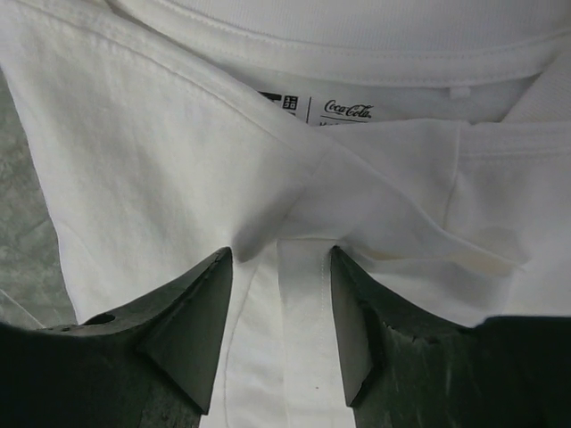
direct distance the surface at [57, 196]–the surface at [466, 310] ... 7.3 inches
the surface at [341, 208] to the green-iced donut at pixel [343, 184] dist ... not in the image
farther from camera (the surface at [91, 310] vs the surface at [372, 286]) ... the surface at [91, 310]
